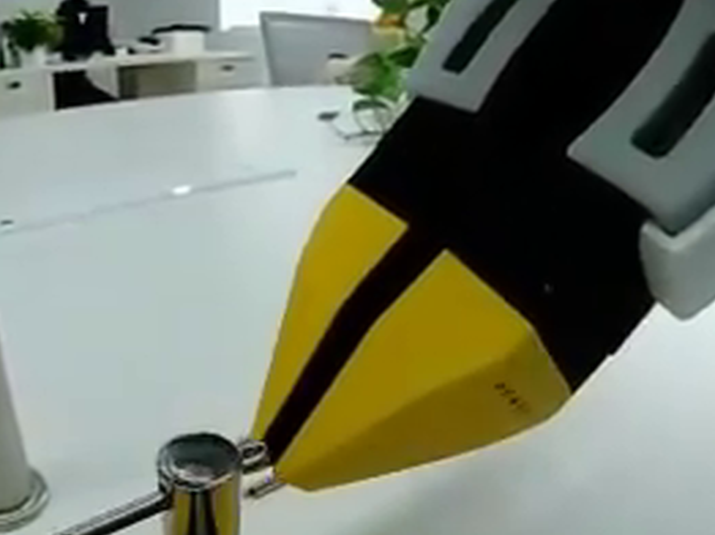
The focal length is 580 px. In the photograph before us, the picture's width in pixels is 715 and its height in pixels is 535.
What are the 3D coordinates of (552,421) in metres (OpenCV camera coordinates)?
(0.079, 0.057, 0.213)

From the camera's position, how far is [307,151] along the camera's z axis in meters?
0.61

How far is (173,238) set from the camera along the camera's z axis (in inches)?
13.51

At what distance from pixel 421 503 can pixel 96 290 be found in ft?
0.63

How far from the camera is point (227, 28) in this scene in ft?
13.74

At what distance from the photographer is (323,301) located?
9.7 cm

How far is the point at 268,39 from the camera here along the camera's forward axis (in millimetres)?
1613

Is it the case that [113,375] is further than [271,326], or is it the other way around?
[271,326]

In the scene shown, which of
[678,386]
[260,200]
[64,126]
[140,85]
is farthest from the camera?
[140,85]

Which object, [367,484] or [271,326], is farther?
[271,326]

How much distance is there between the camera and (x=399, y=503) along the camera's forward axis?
0.538 ft

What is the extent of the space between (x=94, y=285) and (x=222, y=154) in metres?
0.33

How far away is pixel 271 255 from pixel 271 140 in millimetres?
353

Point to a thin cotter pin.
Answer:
[105,522]

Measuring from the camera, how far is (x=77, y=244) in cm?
32.3

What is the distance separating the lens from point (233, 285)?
29.0 cm

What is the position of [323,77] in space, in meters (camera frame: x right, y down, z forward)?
(-0.081, -0.578, 1.709)

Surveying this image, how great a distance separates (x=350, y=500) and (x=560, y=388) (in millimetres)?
100

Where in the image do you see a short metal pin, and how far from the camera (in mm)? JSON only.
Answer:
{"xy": [206, 533], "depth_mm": 86}
